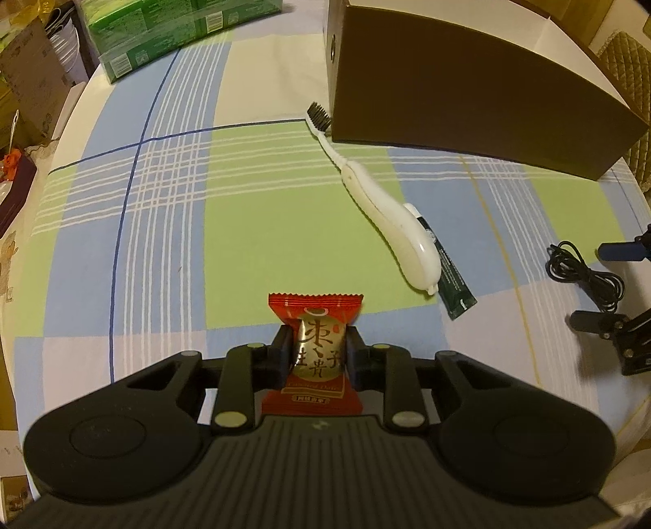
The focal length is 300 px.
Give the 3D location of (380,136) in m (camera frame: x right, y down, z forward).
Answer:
(0.049, -0.099, 0.228)

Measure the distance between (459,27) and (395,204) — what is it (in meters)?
0.126

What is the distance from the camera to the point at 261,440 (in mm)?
54

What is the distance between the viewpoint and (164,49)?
27.3 centimetres

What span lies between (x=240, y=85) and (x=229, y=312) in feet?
0.731

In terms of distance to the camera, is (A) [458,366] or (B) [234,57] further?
(B) [234,57]

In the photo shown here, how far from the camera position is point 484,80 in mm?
163

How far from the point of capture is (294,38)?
0.986ft

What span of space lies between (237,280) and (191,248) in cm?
4.2

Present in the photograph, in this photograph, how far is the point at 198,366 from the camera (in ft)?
0.288

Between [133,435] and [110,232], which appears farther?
[110,232]

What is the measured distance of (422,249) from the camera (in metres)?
0.173

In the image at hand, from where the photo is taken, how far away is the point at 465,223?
21.1 cm

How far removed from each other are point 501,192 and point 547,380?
16.0 centimetres

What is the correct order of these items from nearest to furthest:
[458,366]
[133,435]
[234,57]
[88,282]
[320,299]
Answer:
[133,435]
[458,366]
[320,299]
[88,282]
[234,57]

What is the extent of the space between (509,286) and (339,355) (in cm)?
14.4

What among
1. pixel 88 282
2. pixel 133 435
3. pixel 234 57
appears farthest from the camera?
pixel 234 57

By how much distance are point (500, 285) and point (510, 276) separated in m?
0.013

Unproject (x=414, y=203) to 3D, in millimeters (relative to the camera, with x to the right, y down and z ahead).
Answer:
(70, -42, 215)

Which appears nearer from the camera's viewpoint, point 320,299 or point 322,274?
point 320,299

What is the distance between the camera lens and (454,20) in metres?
0.293

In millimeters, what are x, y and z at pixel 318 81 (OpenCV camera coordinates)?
(-1, -177, 266)

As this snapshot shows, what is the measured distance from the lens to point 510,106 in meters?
0.181
